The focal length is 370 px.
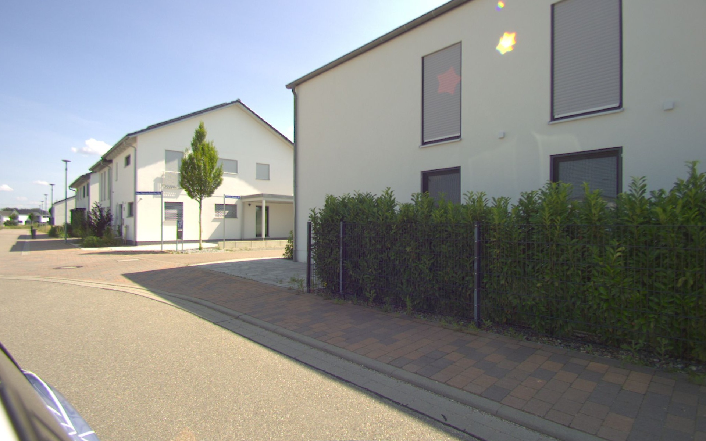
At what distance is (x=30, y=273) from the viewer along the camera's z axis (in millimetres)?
10911

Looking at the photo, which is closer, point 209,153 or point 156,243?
point 209,153

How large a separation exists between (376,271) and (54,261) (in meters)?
13.9

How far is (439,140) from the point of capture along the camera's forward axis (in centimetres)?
843

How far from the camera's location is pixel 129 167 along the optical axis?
22.3m

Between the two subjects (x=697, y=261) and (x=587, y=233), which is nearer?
(x=697, y=261)

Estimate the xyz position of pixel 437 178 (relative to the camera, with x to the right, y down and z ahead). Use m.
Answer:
(2.08, -0.91, 8.49)

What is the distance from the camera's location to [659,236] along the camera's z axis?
3588 mm

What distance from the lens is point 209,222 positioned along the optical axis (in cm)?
2346

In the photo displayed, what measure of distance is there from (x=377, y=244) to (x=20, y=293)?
7747 millimetres

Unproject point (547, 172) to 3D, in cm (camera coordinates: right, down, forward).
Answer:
(362, -83, 665)

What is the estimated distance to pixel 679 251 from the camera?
3.46 metres

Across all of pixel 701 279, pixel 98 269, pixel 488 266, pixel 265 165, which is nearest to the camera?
pixel 701 279

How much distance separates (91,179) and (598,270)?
4384 cm

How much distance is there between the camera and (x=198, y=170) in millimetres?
18177

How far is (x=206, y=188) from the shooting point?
18495mm

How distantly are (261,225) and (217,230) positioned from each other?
340 cm

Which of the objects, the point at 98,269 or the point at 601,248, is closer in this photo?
the point at 601,248

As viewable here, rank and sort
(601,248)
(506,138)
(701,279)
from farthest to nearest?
(506,138)
(601,248)
(701,279)

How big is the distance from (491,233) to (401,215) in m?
1.42

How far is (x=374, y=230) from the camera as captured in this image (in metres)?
5.98

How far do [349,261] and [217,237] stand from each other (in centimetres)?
1928

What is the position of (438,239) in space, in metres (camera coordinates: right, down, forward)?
(1.31, 0.28, 5.27)
